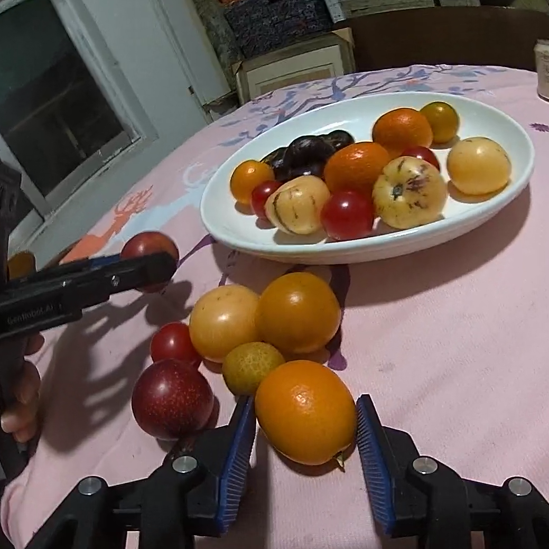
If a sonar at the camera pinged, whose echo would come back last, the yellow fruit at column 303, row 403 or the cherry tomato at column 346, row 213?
the cherry tomato
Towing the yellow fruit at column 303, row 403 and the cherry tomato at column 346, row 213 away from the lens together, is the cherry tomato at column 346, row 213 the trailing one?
no
